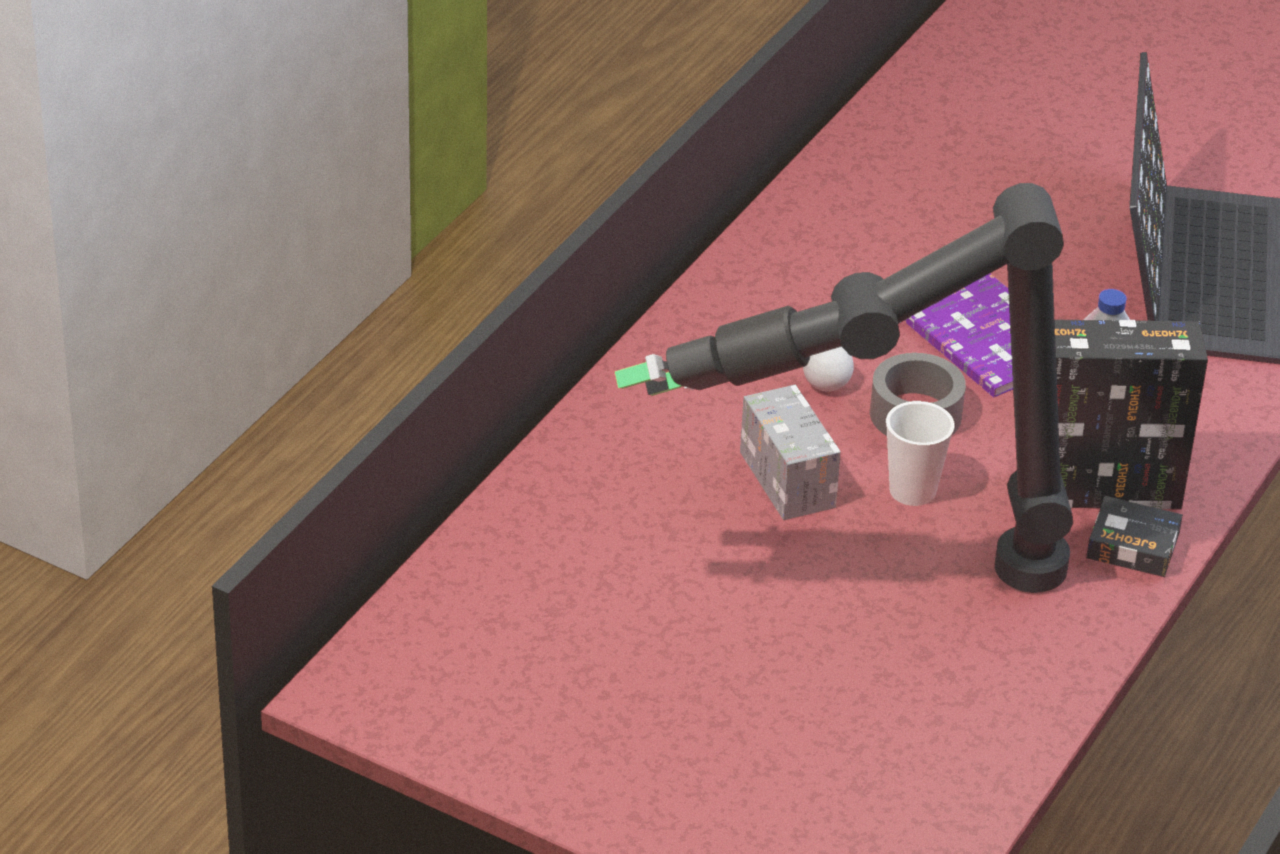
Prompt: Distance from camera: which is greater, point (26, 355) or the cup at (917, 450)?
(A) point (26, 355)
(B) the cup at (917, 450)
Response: (A) point (26, 355)

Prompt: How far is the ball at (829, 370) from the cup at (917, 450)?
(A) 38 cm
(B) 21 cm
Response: (B) 21 cm

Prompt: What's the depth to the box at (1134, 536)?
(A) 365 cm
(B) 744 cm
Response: (A) 365 cm

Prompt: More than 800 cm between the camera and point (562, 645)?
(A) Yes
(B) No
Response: (B) No

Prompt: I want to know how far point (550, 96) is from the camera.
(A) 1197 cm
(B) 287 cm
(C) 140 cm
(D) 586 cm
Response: (D) 586 cm

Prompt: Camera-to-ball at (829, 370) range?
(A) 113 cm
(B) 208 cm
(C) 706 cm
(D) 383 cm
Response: (D) 383 cm

